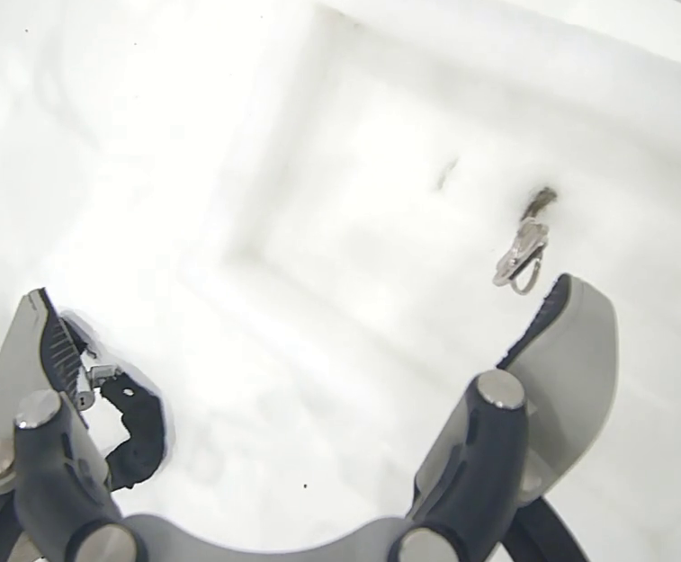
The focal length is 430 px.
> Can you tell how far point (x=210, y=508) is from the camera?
Around 32.7 centimeters.
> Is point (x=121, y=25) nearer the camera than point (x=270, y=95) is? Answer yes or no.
No.
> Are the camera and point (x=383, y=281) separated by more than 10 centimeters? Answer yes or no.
Yes.
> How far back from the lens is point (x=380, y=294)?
It's 20.2 centimeters away.
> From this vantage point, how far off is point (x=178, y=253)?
The camera is 27.5 centimeters from point (x=178, y=253).
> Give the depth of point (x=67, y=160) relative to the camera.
That's 29.7 centimeters.
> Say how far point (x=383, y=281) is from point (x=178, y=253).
Approximately 14.9 centimeters.
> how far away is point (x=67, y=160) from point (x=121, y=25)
11.2 centimeters or so.
